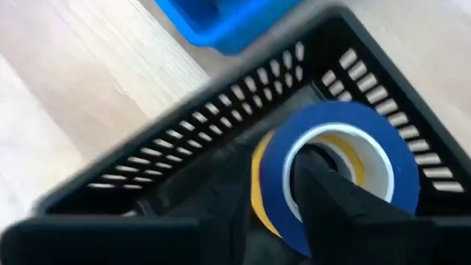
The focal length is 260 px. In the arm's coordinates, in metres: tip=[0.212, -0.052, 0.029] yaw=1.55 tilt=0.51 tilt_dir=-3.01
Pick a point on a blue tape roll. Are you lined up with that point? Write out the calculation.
Blue tape roll: pixel (348, 128)
Where the gripper would land: (274, 163)
Gap right in the image ≈ 0.030 m
Gap up in the image ≈ 0.014 m
Image right, in the arm's axes = (cos(yaw), sin(yaw)) = (cos(1.55), sin(1.55)) = (0.021, 1.000)
Image up, in the arm's axes = (-sin(yaw), cos(yaw)) = (-1.000, 0.021)
Move = gap right × image right + gap up × image up = 0.030 × (0.021, 1.000) + 0.014 × (-1.000, 0.021) = (-0.013, 0.030) m
Goal = tip + move = (0.212, -0.052) + (-0.013, 0.030) = (0.199, -0.022) m
Length of the move = √((-0.013)² + 0.030²) = 0.033 m
Lined up (within 0.02 m)? 0.033 ≥ 0.02, so no
